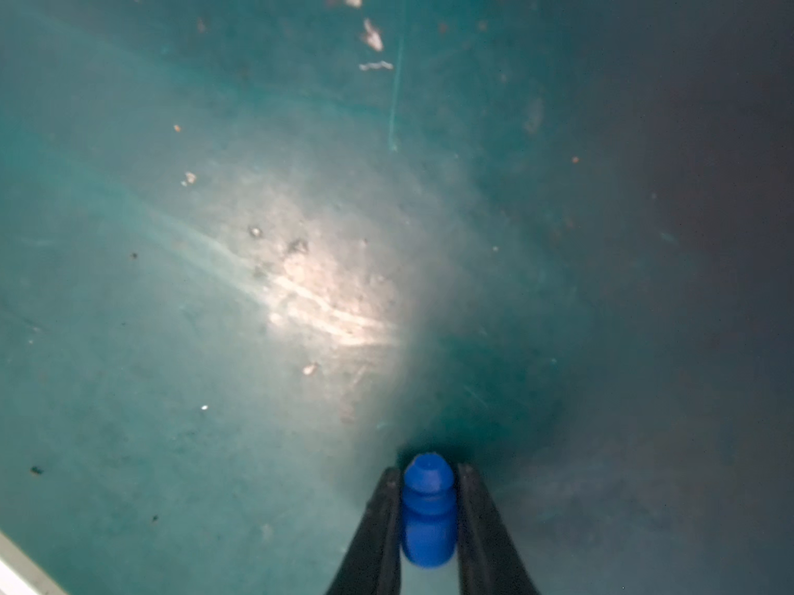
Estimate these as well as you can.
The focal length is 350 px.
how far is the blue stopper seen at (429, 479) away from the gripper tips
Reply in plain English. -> Distance from the claw tips to the blue stopper seen at (429, 479) is estimated at 0.6 inches.
